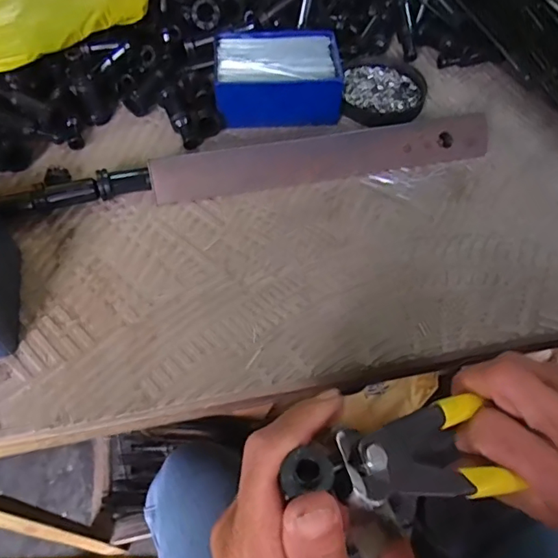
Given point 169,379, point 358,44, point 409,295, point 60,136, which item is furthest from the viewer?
point 358,44

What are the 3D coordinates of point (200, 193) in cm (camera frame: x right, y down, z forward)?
(-6.4, -6.9, 41.0)

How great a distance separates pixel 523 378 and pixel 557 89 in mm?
344

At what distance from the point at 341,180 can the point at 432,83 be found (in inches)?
6.74

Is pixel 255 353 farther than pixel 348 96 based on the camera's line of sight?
No

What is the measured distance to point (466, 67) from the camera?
50.9 centimetres

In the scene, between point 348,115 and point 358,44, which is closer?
point 348,115

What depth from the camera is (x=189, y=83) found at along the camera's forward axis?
0.48 metres

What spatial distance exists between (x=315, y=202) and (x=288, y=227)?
1.36 inches

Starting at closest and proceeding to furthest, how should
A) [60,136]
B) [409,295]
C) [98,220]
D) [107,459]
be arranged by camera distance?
[409,295], [98,220], [60,136], [107,459]

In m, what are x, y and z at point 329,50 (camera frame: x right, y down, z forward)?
(0.046, -0.204, 0.453)

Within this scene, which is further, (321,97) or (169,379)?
(321,97)

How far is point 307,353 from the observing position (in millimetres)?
336

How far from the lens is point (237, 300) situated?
0.36 m

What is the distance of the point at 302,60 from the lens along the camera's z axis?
0.45m

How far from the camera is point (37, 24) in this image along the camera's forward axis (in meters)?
0.40

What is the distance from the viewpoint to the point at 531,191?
426 millimetres

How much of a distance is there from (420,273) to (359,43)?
0.28 metres

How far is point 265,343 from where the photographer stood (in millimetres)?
339

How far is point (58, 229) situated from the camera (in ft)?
1.29

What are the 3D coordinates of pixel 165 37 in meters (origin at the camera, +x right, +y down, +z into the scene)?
(-0.104, -0.222, 0.466)

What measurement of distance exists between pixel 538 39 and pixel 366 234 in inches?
10.50

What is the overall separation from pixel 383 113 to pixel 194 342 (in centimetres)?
28.2
